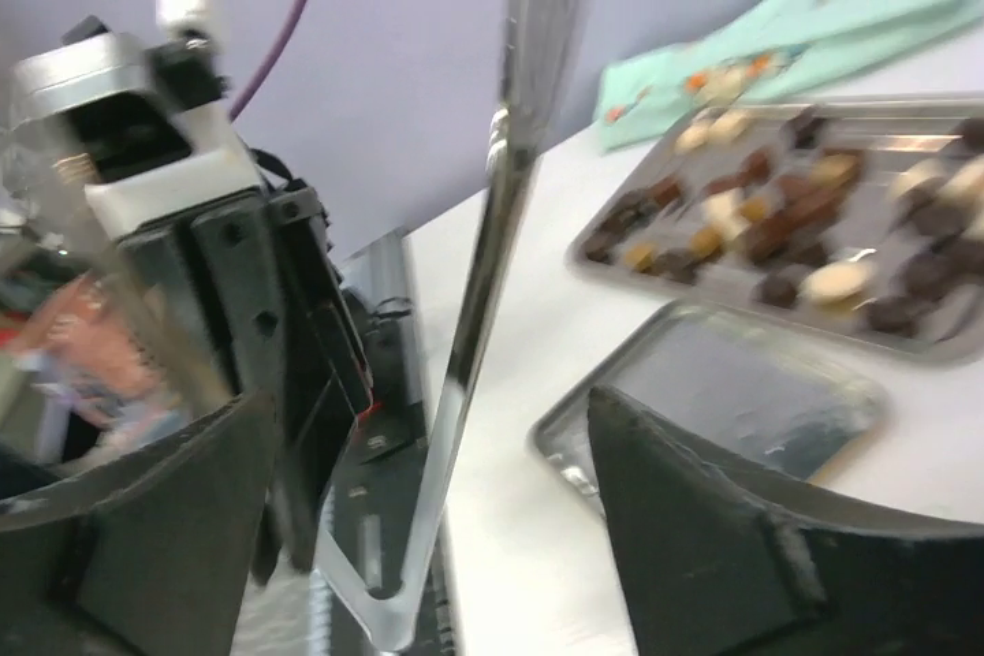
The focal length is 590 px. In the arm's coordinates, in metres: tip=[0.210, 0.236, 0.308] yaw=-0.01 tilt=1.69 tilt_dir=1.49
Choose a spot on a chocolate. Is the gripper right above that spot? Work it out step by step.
Chocolate: pixel (893, 313)
Spot straight below the gripper: below the picture
Error right in the picture ≈ 0.193 m
Error up in the picture ≈ 0.200 m
Picture right, in the arm's axes = (cos(yaw), sin(yaw)) = (cos(-0.01), sin(-0.01)) = (1.000, -0.010)
Picture up, in the arm's axes = (-sin(yaw), cos(yaw)) = (0.010, 1.000)
Move = error right × picture right + error up × picture up = 0.193 × (1.000, -0.010) + 0.200 × (0.010, 1.000) = (0.195, 0.198) m
Goal = tip + move = (0.210, 0.236) + (0.195, 0.198) = (0.405, 0.434) m
Length of the move = √(0.195² + 0.198²) = 0.278 m
Lined up (within 0.02 m)? 0.278 ≥ 0.02, so no
